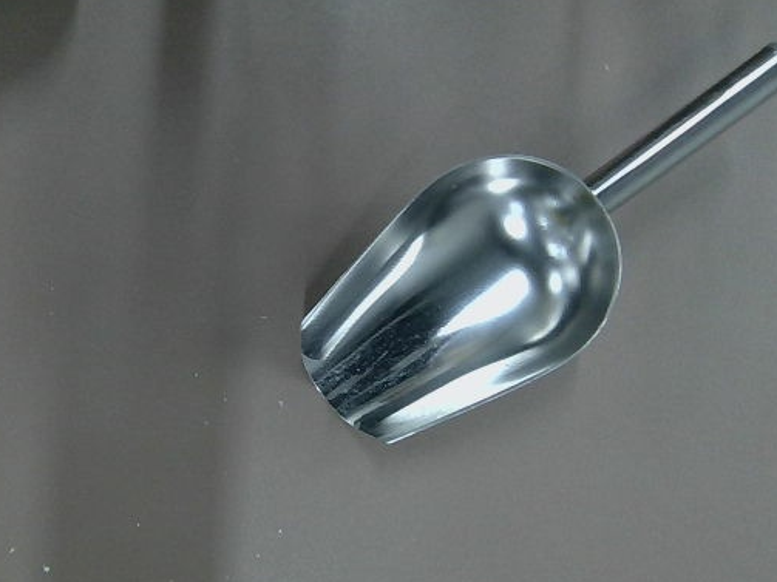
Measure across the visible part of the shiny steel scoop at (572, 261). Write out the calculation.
Physical span ~ 8.0 cm
Edges: (523, 156), (602, 324)
Apparent span = sqrt((602 - 523)**2 + (324 - 156)**2) = 186 px
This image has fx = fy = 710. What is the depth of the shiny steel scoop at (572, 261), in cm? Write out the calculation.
Distance from the camera = focal length * physical span / apparent span = 710 * 8.0 / 186 = 30.5 cm
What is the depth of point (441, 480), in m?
0.35
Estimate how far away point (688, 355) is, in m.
0.34
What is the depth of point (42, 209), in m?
0.35
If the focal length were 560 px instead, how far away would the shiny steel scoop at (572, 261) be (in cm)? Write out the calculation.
Distance from the camera = focal length * physical span / apparent span = 560 * 8.0 / 186 = 24.1 cm
